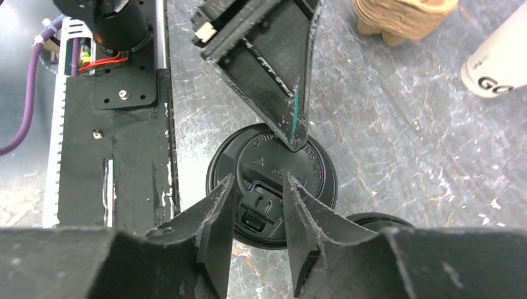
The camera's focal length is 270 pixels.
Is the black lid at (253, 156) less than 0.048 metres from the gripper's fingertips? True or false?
True
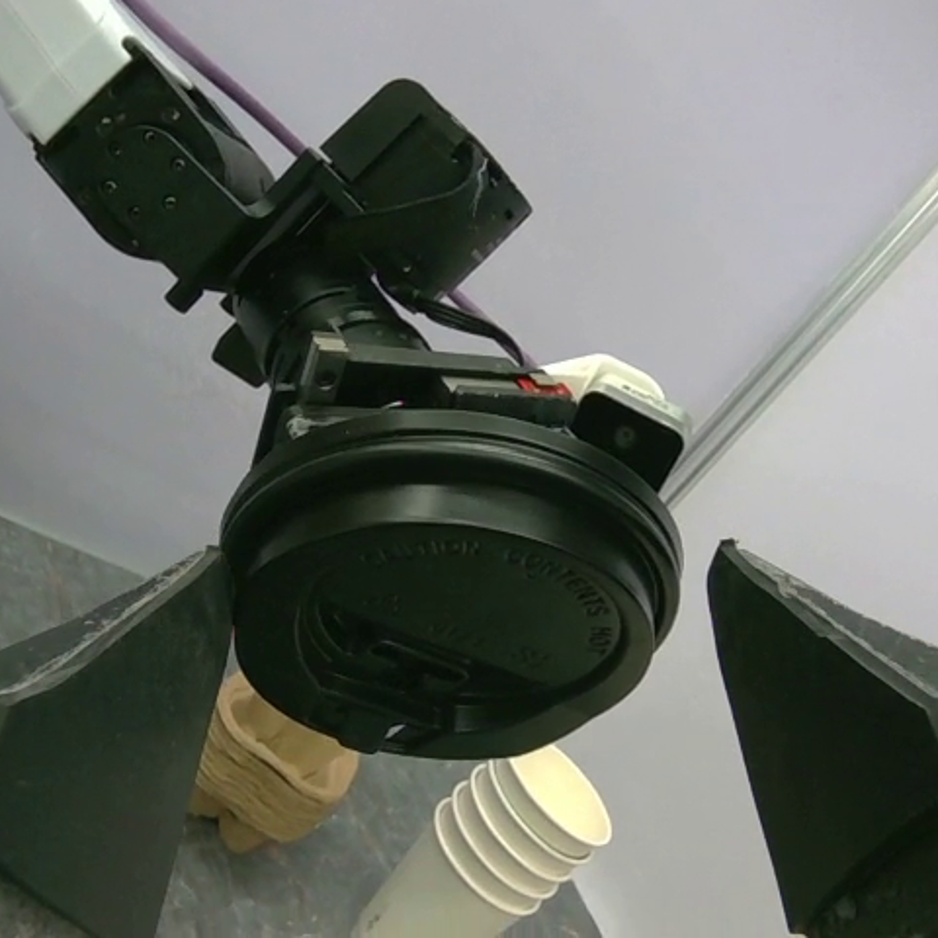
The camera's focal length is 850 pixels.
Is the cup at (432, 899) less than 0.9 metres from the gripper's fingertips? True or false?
True
